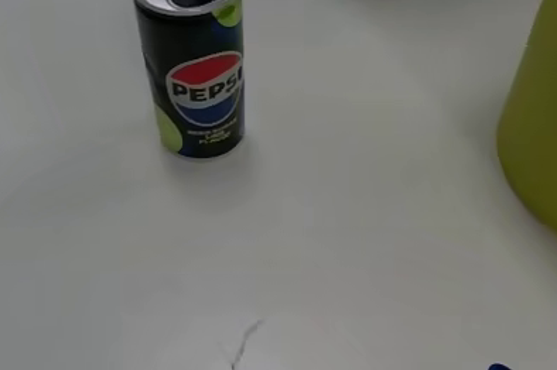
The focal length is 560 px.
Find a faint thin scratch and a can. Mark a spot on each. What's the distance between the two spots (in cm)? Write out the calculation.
Faint thin scratch: at (235, 362), depth ≈ 25.9 cm
Can: at (188, 17), depth ≈ 24.8 cm
Difference across the image ≈ 15.8 cm
Depth difference = 25.9 - 24.8 = 1.1 cm
Distance = √(difference across the image² + depth difference²) = √(15.8² + 1.1²) = 15.8 cm
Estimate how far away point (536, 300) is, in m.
0.287
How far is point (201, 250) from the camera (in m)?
0.292
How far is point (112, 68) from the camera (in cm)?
36.5
